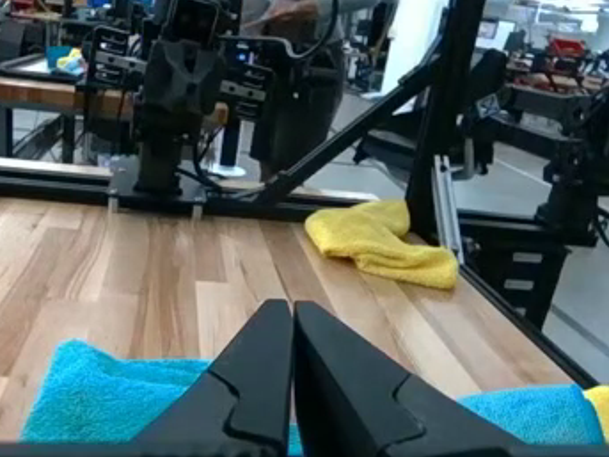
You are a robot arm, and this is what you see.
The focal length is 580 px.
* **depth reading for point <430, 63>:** 75 cm
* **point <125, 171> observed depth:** 77 cm
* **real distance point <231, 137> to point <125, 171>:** 16 cm
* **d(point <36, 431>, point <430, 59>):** 64 cm
